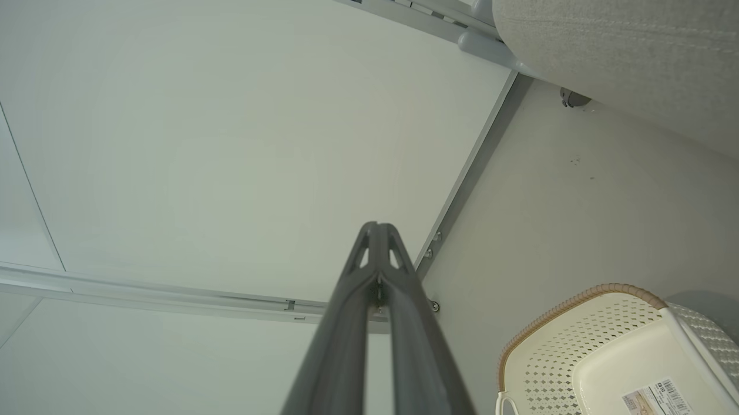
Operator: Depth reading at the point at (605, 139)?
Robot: about 541 millimeters
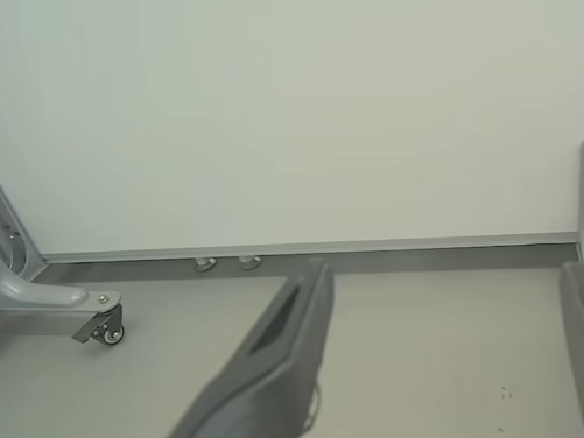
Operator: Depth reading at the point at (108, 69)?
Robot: about 930 millimeters
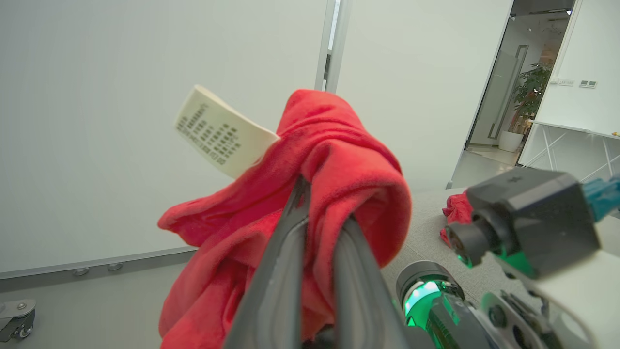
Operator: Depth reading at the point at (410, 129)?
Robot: about 1097 millimeters
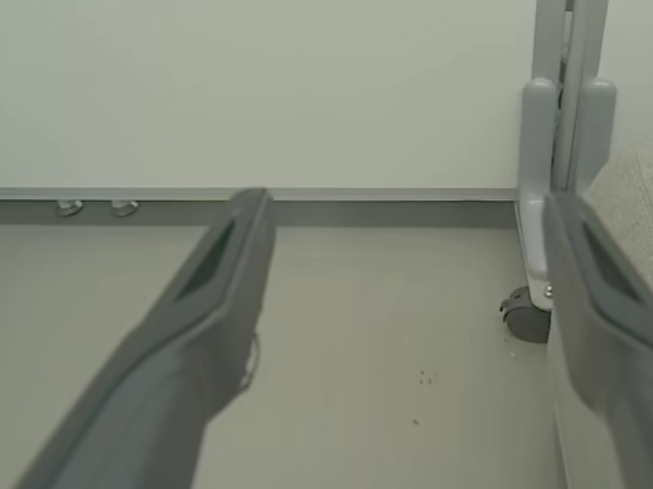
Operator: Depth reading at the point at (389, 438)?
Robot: about 707 millimeters
